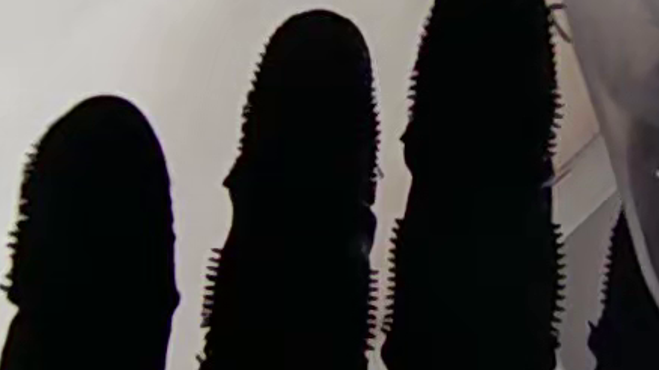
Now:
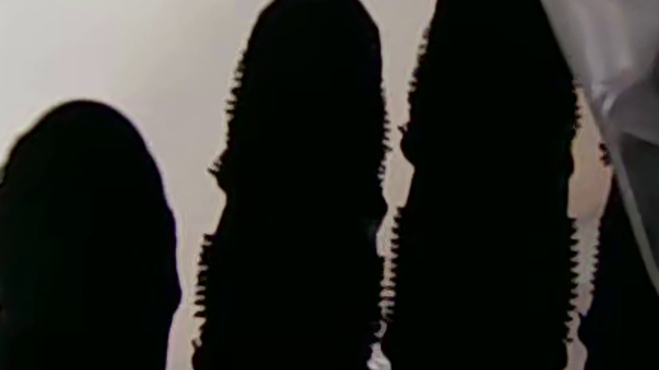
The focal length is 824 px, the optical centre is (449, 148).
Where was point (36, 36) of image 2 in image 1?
[41, 110]
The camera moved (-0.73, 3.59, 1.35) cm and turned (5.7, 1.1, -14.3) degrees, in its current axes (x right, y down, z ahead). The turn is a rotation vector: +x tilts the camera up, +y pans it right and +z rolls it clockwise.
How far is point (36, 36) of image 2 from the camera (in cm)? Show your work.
Match in image 1: (41, 110)
Lens distortion: small
Without the rotation = (41, 110) rotated by (-5.7, -1.1, 14.3) degrees = (36, 89)
Shift in y = 89 - 36 = 53 px
Pixels from centre = 89 - 148 = -59 px
Depth = (focal length × move down - pixels from centre × move ahead) / shift = (824 × 3.59 - (-59) × 1.35) / 53 = (2958.16 - (-79.65)) / 53 = 3037.81 / 53 = 57.3 cm
